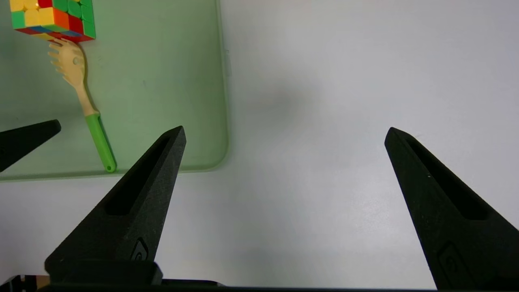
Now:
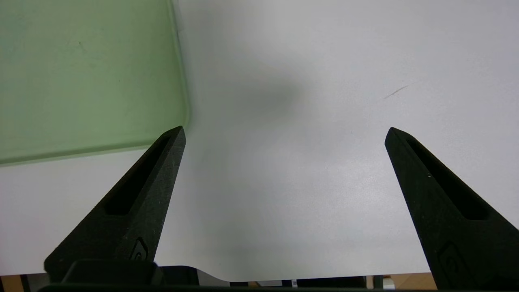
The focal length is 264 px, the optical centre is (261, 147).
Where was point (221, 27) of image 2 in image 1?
[263, 75]
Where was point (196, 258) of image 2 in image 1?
[222, 274]
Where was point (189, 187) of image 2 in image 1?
[223, 209]
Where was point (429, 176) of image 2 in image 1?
on the gripper
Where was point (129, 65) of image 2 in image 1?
[182, 101]
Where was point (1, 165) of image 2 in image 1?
[64, 177]
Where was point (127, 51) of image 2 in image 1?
[182, 89]
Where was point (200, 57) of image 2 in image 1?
[243, 99]
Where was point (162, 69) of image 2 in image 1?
[209, 106]
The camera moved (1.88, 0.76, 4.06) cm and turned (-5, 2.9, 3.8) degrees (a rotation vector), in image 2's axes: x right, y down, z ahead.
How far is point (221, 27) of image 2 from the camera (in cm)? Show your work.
Match in image 1: (263, 75)
Lens distortion: small
Without the rotation = (263, 75) rotated by (5, -2.9, -3.8) degrees = (244, 50)
Shift in x = 244 − 221 = 23 px
Pixels from centre = 244 − 261 = -17 px
Depth = (focal length × move right − pixels from centre × move ahead) / shift = (264 × 1.88 − (-17) × 4.06) / 23 = (496.32 − (-69.02)) / 23 = 565.34 / 23 = 24.6 cm
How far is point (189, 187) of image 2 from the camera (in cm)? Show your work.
Match in image 1: (223, 209)
Lens distortion: small
Without the rotation = (223, 209) rotated by (5, -2.9, -3.8) degrees = (213, 188)
Shift in x = 213 − 189 = 24 px
Pixels from centre = 213 − 261 = -48 px
Depth = (focal length × move right − pixels from centre × move ahead) / shift = (264 × 1.88 − (-48) × 4.06) / 24 = (496.32 − (-194.88)) / 24 = 691.2 / 24 = 28.8 cm
